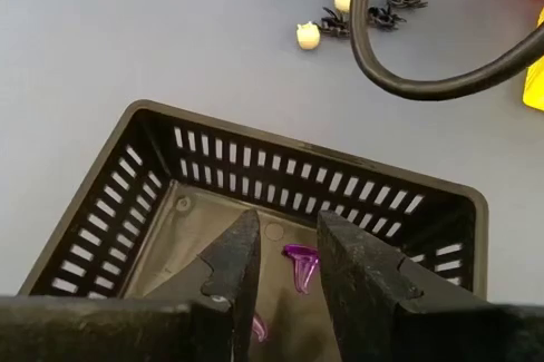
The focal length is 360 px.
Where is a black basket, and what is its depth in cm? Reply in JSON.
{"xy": [279, 173], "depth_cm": 16.5}
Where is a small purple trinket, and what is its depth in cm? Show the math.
Pixel: (303, 254)
Opposite edges: (300, 245), (300, 292)
Apparent span = 292 − 245 = 47 px
True span ≈ 2.2 cm
Depth = focal length × true span ÷ apparent span = 360 × 2.2 ÷ 47 = 16.9 cm
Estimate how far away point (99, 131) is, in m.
0.221
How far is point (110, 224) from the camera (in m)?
0.159
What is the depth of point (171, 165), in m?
0.187
